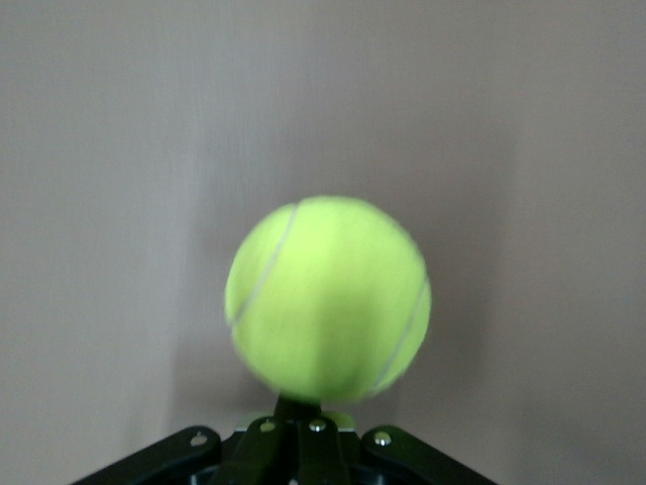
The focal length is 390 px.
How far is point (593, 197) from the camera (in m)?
0.165
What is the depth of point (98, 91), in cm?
14.7
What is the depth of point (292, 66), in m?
0.153
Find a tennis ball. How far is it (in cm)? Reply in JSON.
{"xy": [328, 290], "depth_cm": 10.8}
